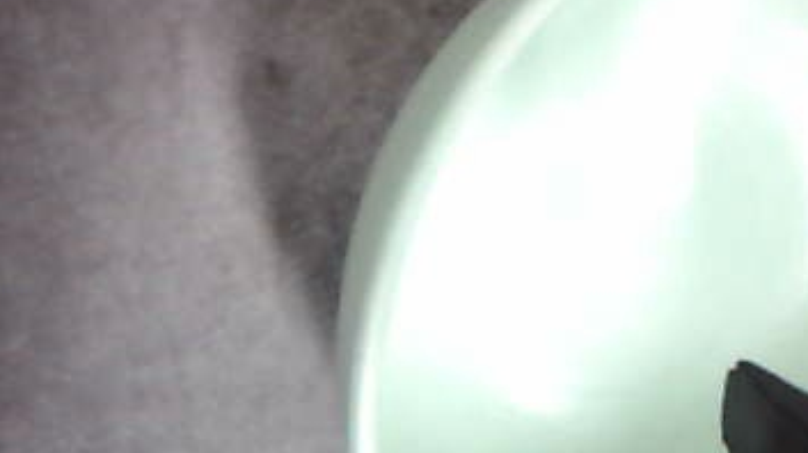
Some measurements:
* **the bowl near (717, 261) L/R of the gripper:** Right
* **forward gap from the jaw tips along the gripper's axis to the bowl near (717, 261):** 6.0 centimetres
